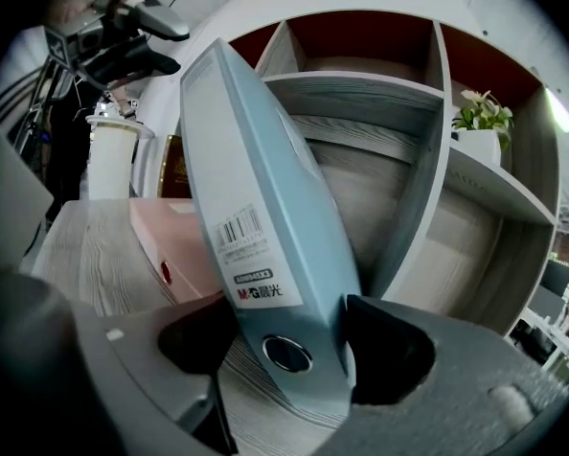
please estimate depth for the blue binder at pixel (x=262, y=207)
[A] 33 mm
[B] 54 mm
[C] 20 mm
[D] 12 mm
B
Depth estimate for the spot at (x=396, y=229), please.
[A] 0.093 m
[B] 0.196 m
B
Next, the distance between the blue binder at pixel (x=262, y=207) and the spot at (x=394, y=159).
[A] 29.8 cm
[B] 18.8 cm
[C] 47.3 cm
A
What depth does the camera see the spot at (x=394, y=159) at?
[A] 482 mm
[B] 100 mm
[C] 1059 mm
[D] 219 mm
D
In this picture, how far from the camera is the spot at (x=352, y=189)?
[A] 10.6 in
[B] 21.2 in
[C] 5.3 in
A
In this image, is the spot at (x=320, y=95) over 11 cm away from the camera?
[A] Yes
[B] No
A
